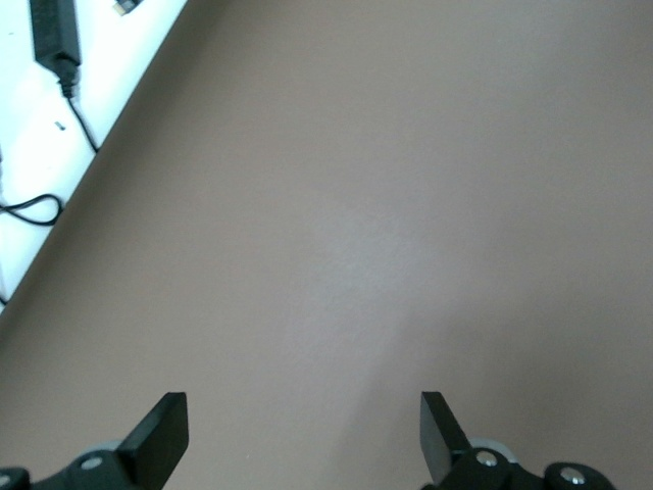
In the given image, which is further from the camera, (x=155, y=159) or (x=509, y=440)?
(x=155, y=159)

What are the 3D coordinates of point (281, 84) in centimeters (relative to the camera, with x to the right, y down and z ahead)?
(-5.4, -18.3, 43.6)

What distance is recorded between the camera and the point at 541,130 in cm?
37.1

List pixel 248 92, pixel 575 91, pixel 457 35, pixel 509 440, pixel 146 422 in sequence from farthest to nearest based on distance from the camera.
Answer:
pixel 248 92, pixel 457 35, pixel 575 91, pixel 509 440, pixel 146 422

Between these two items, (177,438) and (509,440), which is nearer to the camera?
(177,438)

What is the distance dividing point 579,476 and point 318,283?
0.310m

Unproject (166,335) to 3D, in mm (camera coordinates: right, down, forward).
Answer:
(-174, 92, 422)

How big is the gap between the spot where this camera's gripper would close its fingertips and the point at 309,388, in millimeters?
230

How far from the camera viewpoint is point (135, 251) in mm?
445

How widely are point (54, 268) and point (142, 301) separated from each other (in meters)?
0.129

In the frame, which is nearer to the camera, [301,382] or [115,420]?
[301,382]

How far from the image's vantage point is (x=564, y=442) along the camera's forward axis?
331mm

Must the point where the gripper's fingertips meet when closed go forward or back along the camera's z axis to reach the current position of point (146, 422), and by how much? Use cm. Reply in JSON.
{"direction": "back", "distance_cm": 3.9}

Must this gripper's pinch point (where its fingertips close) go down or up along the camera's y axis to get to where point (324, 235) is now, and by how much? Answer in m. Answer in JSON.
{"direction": "up", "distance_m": 0.077}

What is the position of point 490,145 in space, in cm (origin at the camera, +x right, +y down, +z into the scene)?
(15.5, -10.0, 37.9)

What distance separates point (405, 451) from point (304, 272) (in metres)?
0.191

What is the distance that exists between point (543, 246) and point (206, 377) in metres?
0.351

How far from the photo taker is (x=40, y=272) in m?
0.469

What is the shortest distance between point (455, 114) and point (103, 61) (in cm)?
43.4

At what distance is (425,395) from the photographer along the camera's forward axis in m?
0.144

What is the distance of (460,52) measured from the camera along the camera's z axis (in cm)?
39.8

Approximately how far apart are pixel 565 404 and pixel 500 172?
0.700 feet

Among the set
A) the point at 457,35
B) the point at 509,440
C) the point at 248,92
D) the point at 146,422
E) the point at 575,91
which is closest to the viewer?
the point at 146,422

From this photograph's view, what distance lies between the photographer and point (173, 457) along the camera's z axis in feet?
0.451

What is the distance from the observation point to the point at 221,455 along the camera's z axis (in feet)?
1.283

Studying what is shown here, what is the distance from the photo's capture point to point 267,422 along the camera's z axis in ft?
1.267

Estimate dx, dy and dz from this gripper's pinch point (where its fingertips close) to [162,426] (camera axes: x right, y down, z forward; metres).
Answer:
(-0.044, -0.004, -0.036)
